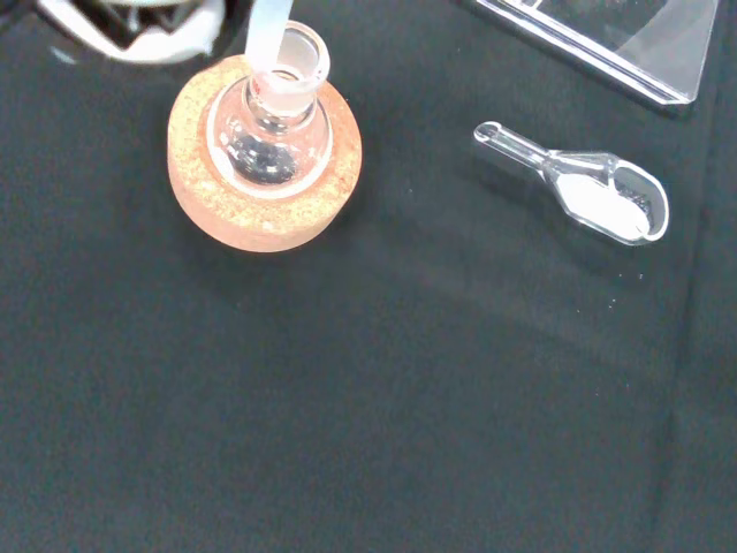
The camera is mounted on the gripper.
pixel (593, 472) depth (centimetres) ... 33
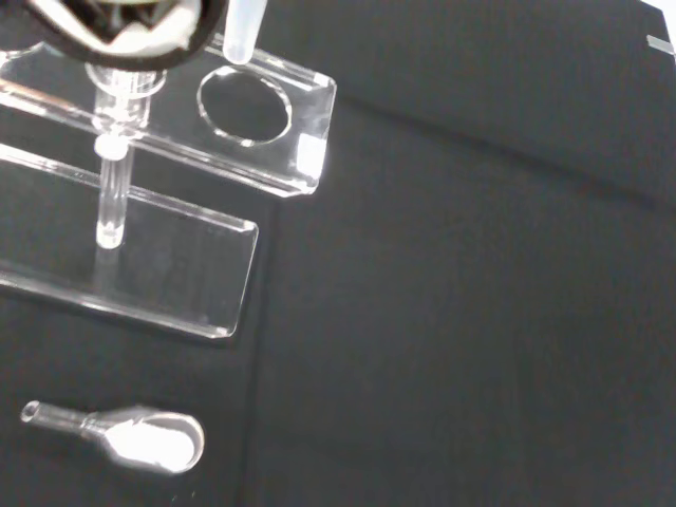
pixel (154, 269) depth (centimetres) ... 46
